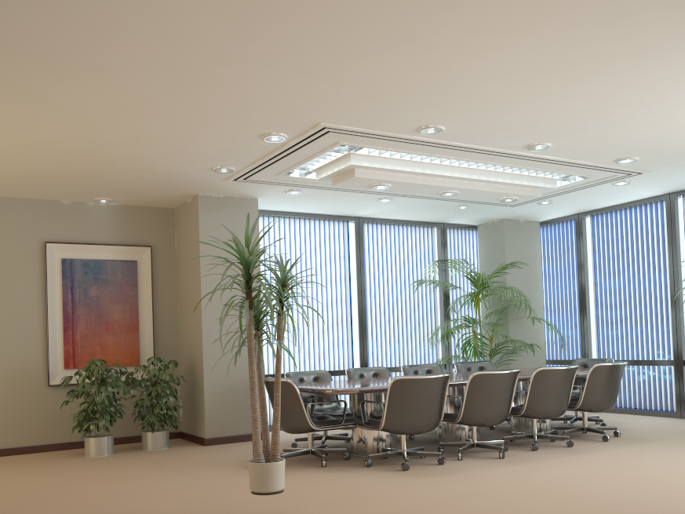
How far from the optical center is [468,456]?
6.76m

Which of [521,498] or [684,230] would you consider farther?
[684,230]

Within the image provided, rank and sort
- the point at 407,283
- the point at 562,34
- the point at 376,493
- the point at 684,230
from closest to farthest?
1. the point at 562,34
2. the point at 376,493
3. the point at 684,230
4. the point at 407,283

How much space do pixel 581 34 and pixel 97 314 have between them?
6393 mm

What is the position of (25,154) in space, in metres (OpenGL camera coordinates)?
(-2.98, 0.95, -6.55)

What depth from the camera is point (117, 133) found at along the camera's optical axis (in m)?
6.02

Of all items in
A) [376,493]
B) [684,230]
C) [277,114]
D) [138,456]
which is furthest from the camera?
[684,230]

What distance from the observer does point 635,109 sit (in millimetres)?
6009

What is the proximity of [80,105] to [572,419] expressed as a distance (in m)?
6.63

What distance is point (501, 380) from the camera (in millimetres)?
6592

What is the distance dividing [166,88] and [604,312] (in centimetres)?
779

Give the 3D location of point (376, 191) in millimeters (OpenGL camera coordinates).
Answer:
(415, 796, -8688)

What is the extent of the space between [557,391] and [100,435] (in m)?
5.02

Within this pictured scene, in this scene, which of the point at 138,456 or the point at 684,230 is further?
the point at 684,230

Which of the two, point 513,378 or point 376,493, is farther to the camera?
point 513,378

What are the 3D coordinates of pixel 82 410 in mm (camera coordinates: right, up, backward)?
(-2940, -1735, -7639)

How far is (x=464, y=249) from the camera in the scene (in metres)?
11.6

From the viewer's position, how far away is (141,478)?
613cm

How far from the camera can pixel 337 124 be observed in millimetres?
6052

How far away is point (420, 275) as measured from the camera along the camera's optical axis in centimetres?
1104

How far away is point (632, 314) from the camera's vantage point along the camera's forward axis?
1014 centimetres

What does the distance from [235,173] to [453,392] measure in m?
3.39

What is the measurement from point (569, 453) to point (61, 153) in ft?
18.6
